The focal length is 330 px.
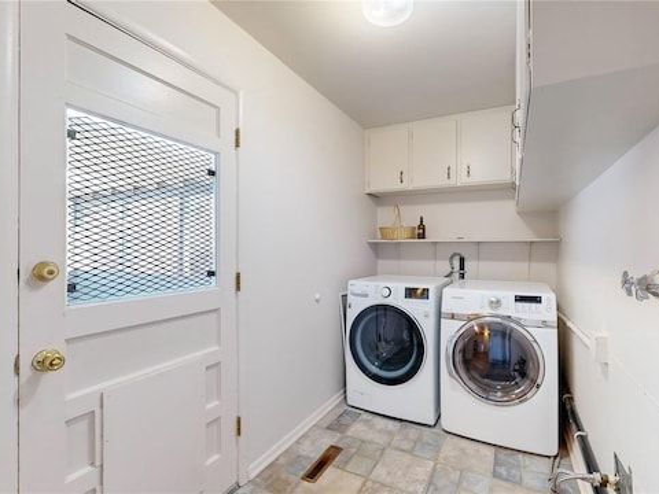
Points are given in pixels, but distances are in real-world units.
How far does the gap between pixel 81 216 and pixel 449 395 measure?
2.10 metres

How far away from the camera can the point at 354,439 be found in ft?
6.73

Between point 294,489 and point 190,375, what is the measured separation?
80cm

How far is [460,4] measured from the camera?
1449 millimetres

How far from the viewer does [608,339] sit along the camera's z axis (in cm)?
118

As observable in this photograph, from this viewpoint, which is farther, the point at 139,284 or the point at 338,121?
the point at 338,121

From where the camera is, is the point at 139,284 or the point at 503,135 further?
the point at 503,135

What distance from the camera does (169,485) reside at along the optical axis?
1421 mm

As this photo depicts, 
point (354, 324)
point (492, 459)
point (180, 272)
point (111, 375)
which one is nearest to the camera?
point (111, 375)

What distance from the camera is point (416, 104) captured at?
249 cm

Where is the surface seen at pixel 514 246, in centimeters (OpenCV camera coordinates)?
(161, -1, 270)

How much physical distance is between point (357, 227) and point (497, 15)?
1.77 metres

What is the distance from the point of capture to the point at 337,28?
1.66 meters

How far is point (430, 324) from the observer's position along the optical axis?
214 cm

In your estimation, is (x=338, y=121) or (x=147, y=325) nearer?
(x=147, y=325)

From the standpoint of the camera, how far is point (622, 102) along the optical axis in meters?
0.63

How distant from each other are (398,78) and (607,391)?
2.01m

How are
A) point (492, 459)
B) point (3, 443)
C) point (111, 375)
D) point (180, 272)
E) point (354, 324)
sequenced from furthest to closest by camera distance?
point (354, 324) → point (492, 459) → point (180, 272) → point (111, 375) → point (3, 443)

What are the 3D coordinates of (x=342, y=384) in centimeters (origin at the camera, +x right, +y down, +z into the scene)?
(12, 110, 262)

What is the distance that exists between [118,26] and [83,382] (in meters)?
1.25

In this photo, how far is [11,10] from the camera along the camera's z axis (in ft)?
3.32

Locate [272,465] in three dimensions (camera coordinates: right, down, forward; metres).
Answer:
(-0.30, 1.20, 1.84)

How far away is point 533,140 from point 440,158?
6.23 feet
